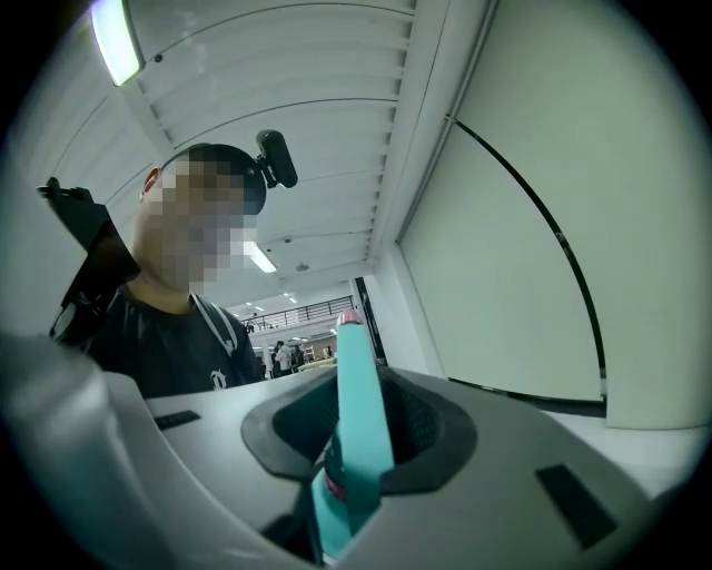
Depth reading at point (x=337, y=222)? A rough figure will do. 2.3 meters.
Report the depth value at point (x=474, y=291). A rough figure will do. 1.3 meters.
Which one is farther, camera-wise: point (x=485, y=321) or point (x=336, y=252)? Point (x=336, y=252).
From this vantage point, how far off is point (x=465, y=222)? A rough figure will do. 1.2 meters.
Point (x=273, y=207) and point (x=423, y=297): which one is nearer to the camera? Point (x=273, y=207).
Estimate the real-world distance between point (x=474, y=291) and point (x=423, y=297). A rough figure will do. 0.9 meters.
Measure the straight-line distance from point (x=465, y=222) to point (x=337, y=222). A rough figure will do. 1.6 meters.
